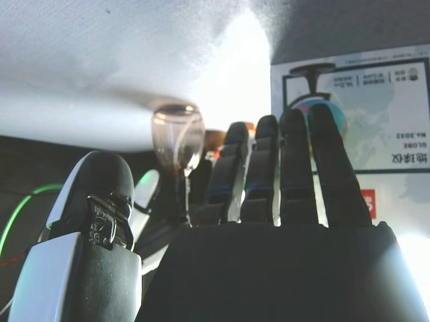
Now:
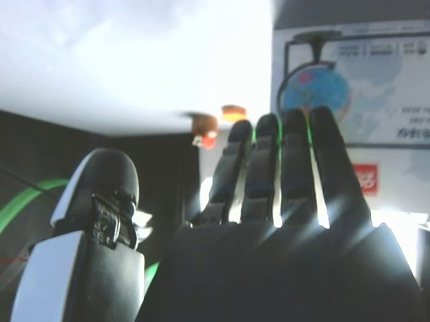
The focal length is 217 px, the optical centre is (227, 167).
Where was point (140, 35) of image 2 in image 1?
[155, 72]
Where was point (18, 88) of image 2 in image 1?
[41, 120]
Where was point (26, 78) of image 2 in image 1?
[49, 111]
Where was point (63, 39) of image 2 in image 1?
[84, 80]
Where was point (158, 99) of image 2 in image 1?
hidden
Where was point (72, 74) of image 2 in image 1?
[92, 105]
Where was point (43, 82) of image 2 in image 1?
[65, 114]
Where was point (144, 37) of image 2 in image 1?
[159, 73]
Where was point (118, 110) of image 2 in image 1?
[134, 130]
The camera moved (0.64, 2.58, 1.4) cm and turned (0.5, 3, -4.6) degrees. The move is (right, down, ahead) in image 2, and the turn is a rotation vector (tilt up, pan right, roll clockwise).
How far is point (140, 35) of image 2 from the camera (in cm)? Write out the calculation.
Match in image 1: (155, 72)
Lens distortion: small
Without the rotation = (155, 72) rotated by (-0.5, -3, 4.6) degrees = (150, 67)
Parallax in y = 67 - 35 = 32 px
Pixels from centre = 67 - 167 = -100 px
Depth = (focal length * move down - pixels from centre * move ahead) / parallax = (217 * 2.58 - (-100) * 1.4) / 32 = (559.86 - (-140)) / 32 = 699.86 / 32 = 21.9 cm
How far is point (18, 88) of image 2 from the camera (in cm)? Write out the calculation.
Match in image 1: (41, 120)
Lens distortion: too large to triangulate
Estimated depth: about 40.4 cm
